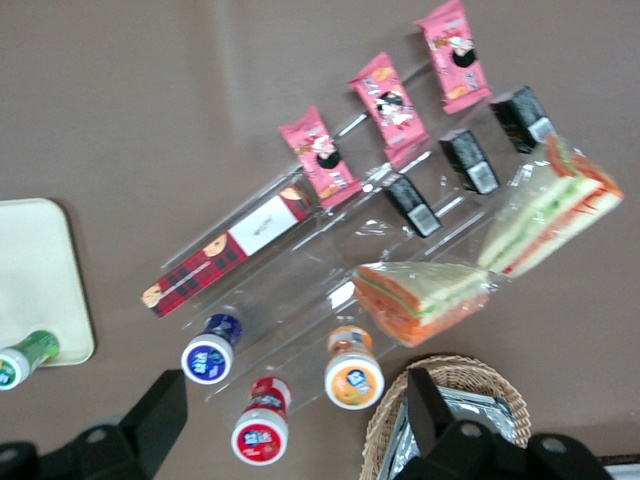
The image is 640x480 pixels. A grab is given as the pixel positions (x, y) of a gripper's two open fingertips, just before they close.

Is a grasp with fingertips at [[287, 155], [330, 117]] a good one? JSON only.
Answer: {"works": true}

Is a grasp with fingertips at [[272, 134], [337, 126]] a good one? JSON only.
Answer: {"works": true}

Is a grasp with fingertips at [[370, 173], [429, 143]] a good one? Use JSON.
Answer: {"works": false, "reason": "slips"}

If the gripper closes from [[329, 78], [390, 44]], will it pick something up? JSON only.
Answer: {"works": false, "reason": "slips"}

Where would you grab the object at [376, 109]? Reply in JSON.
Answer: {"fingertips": [[364, 124], [411, 96]]}

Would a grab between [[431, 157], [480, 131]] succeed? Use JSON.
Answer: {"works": true}

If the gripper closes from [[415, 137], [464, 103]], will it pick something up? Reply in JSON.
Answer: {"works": false, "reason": "misses"}

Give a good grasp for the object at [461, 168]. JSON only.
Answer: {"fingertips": [[441, 179], [471, 122]]}

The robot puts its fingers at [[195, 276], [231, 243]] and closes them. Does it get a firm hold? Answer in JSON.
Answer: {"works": false, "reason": "too_narrow"}

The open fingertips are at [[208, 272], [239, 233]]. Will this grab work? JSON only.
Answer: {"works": false, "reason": "too_narrow"}

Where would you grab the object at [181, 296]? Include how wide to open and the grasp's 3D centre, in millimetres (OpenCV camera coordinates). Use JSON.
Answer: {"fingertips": [[213, 229], [244, 267]], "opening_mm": 64, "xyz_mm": [-123, 11, 499]}

